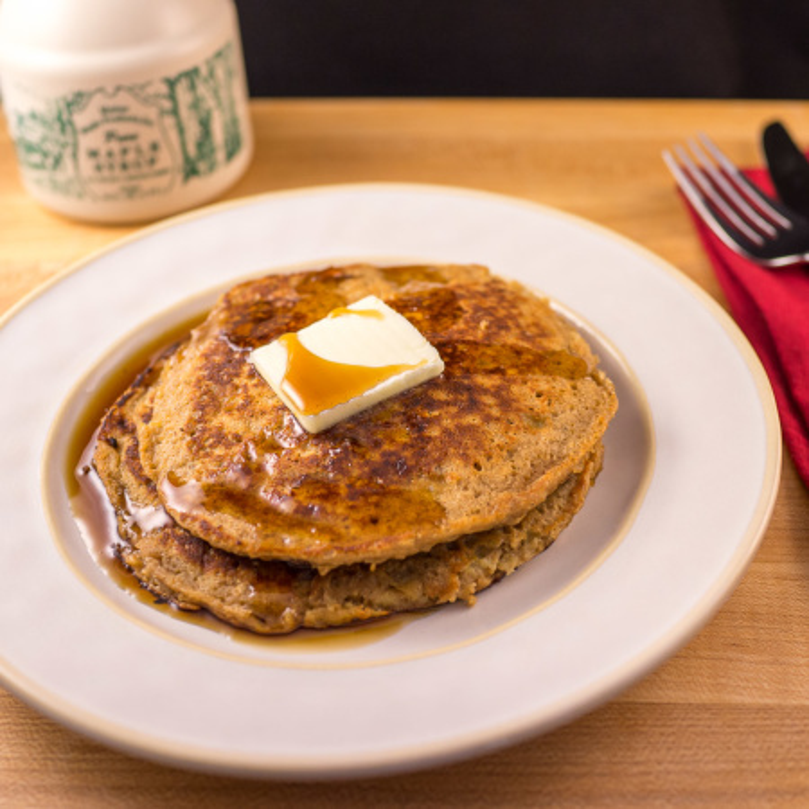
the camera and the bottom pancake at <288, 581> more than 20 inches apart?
no
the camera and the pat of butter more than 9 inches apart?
yes
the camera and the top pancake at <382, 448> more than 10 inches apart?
yes
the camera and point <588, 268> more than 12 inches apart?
yes
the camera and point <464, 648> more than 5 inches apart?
yes
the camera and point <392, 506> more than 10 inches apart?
yes
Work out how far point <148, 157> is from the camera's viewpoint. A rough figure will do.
19 inches
